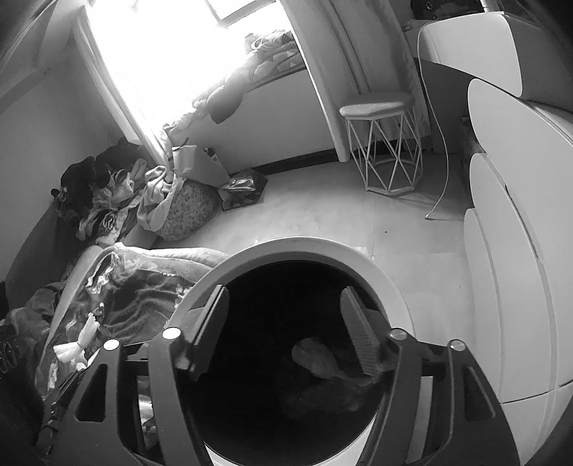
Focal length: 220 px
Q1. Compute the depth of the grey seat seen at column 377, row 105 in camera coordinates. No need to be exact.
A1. 70 cm

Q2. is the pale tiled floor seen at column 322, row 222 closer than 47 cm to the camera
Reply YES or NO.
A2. NO

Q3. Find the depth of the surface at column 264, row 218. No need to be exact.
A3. 129 cm

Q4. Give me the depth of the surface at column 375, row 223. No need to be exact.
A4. 90 cm

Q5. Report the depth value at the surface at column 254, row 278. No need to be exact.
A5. 27 cm

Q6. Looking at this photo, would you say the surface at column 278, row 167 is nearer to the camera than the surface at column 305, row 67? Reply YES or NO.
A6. NO

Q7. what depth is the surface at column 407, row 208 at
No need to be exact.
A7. 86 cm

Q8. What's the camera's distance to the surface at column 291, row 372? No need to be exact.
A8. 33 cm

